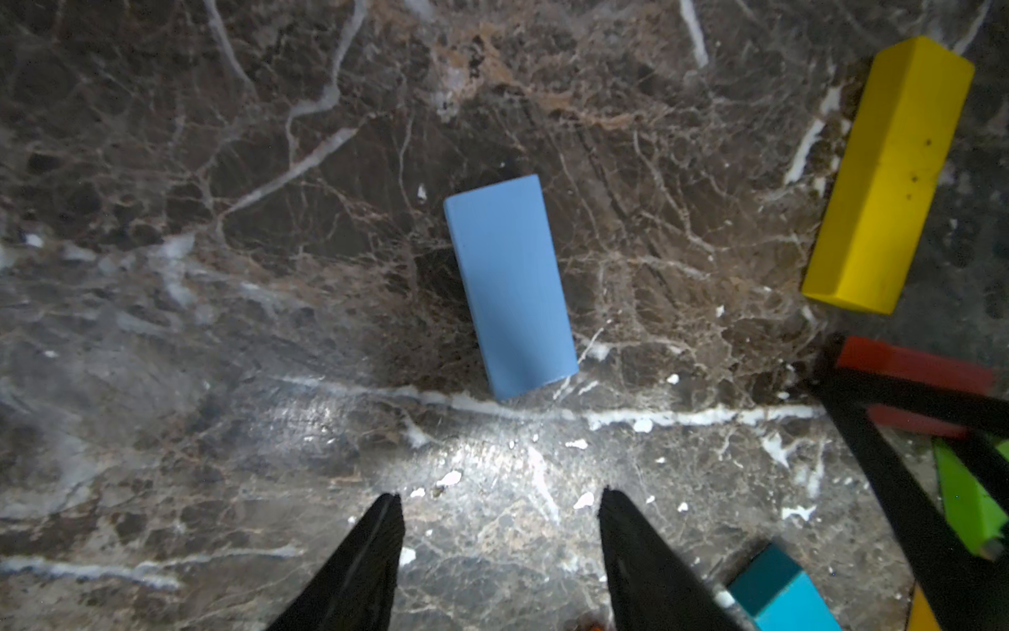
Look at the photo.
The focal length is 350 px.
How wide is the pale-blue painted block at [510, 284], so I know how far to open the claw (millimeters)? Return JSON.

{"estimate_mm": 29}

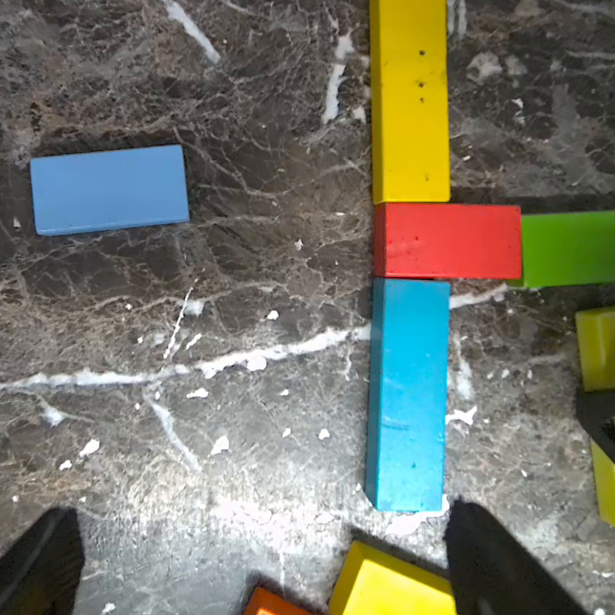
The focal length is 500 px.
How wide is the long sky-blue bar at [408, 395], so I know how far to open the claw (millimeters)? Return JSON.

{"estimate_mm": 32}

